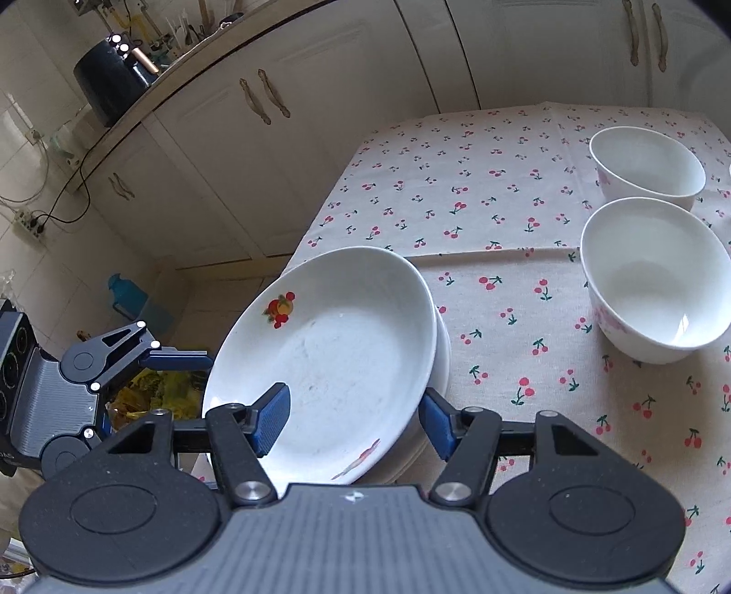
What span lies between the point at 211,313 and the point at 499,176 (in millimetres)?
1334

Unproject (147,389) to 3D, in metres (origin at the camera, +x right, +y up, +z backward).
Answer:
(-0.742, -0.280, -1.029)

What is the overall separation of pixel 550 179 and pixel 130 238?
1740 millimetres

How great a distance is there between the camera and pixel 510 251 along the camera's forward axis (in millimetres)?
241

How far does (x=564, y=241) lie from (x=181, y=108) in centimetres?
96.0

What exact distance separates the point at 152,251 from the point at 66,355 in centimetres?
152.2

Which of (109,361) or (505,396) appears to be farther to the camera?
(109,361)

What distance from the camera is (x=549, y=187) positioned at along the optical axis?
0.268 m

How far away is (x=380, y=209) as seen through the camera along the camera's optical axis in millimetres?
349

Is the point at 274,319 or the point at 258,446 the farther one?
the point at 274,319

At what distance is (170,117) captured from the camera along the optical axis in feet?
2.488

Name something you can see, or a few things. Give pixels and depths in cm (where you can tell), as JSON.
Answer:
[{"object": "blue jug", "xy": [126, 293], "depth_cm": 129.1}, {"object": "bowls", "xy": [656, 279]}]

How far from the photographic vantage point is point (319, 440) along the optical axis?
0.185 m

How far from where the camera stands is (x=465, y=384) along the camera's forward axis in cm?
20.4

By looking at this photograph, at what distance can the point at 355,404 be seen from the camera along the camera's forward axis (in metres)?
0.189

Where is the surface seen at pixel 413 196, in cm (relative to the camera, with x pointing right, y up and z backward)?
(6.1, 12.1, -33.9)

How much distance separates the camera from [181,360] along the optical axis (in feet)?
0.770

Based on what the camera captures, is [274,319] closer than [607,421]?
No
